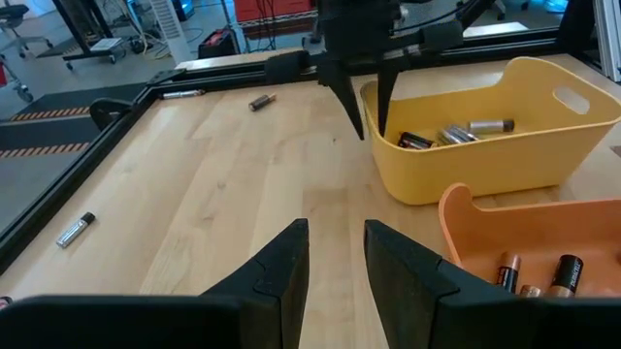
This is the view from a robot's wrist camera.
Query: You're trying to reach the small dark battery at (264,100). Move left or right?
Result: Left
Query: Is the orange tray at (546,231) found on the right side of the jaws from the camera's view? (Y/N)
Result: Y
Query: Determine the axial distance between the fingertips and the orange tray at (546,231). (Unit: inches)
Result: 4.4 in
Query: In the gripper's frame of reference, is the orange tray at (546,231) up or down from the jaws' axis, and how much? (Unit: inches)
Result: 2.5 in down
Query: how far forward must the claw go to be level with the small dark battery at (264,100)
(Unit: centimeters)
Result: 42.4 cm
